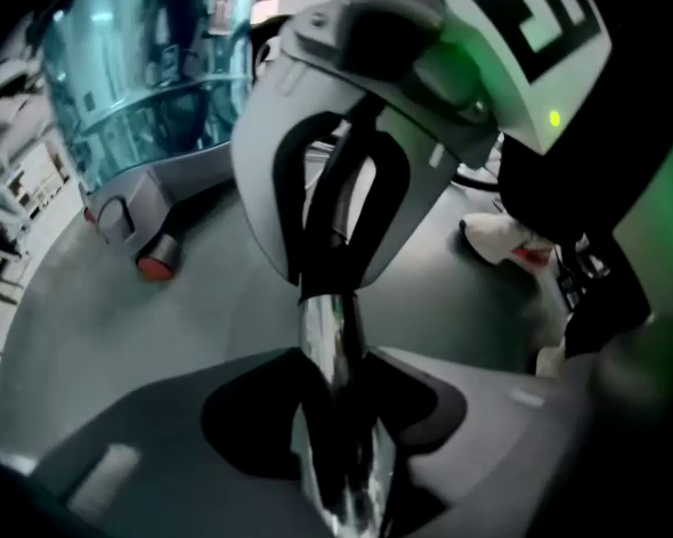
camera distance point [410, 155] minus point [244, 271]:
-93 mm
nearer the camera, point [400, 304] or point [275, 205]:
Point [275, 205]
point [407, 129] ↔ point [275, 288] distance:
166 mm
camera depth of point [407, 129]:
70 mm
